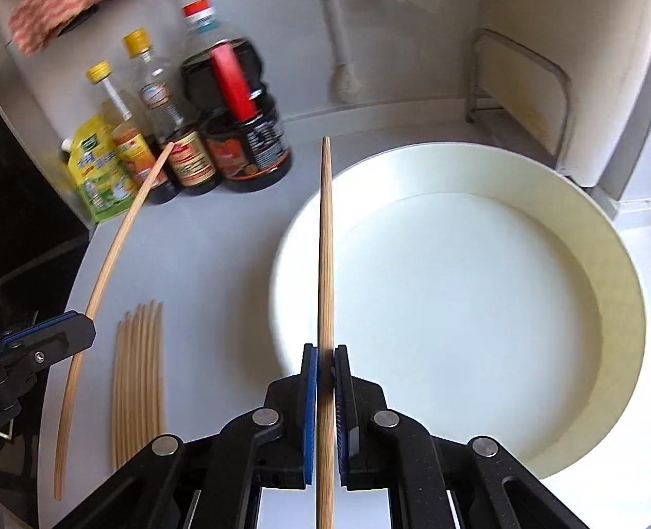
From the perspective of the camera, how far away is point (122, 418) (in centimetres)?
24.7

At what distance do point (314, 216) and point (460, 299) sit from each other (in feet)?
0.451

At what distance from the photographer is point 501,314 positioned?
225 mm

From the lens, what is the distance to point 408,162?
289 millimetres

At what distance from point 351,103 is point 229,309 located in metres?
0.338

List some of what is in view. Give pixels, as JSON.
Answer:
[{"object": "wide cream basin", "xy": [630, 303]}]

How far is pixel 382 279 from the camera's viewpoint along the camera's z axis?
266 mm

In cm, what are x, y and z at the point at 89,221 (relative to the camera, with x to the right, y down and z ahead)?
(-42.3, -8.4, 45.4)

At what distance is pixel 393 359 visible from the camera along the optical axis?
222 mm

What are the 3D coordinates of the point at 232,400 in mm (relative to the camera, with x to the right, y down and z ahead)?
(-81, 118, 250)

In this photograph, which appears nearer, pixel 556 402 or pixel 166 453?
pixel 166 453

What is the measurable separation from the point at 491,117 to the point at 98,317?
24.72 inches

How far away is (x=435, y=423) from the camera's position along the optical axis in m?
0.188

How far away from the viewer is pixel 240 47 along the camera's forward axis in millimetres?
281

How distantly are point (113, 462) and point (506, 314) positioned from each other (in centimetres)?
39.4

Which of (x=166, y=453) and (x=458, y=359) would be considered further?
(x=458, y=359)

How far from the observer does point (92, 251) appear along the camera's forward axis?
1.404 ft
